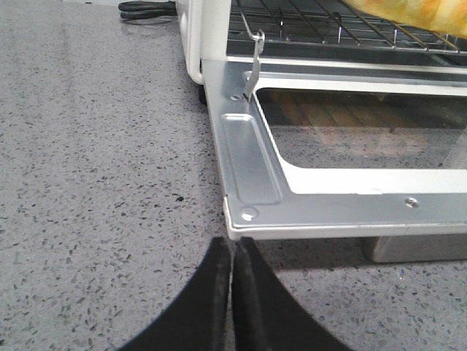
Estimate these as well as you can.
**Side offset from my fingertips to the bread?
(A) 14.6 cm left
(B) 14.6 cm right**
B

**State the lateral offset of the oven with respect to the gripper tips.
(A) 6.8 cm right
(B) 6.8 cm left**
A

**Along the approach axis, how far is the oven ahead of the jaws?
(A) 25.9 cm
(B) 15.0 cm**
B

